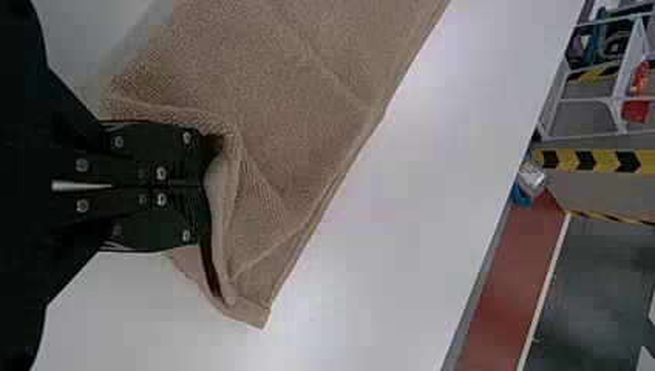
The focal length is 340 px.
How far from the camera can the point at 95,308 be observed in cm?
19.4

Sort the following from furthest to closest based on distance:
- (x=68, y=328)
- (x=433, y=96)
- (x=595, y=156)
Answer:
1. (x=595, y=156)
2. (x=433, y=96)
3. (x=68, y=328)

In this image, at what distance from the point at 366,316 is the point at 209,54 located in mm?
258

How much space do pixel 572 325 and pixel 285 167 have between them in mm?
3776

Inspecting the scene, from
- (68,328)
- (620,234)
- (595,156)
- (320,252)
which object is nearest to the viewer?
(68,328)

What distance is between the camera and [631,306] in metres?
4.178

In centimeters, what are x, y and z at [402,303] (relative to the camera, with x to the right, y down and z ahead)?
(7.2, 12.4, 34.6)

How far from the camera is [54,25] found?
0.571ft

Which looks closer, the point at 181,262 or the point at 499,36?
the point at 181,262

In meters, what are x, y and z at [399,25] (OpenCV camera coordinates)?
(0.062, -0.147, 0.309)

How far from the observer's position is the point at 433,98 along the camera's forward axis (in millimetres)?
349

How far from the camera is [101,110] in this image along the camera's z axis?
0.603 feet

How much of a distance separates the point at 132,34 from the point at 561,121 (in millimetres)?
2560

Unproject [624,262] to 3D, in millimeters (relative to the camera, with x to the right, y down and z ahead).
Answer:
(3369, 899, 3831)

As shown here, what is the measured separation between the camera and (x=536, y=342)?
258.5 cm

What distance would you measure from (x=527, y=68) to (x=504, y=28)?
7.7 cm

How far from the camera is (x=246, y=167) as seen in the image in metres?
0.227

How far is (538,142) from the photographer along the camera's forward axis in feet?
7.181

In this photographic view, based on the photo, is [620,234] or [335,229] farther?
[620,234]

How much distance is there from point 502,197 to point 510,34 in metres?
0.211

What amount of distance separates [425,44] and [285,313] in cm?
28.5

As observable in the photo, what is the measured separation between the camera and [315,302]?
28.3 centimetres

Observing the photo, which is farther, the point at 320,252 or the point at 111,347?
the point at 320,252
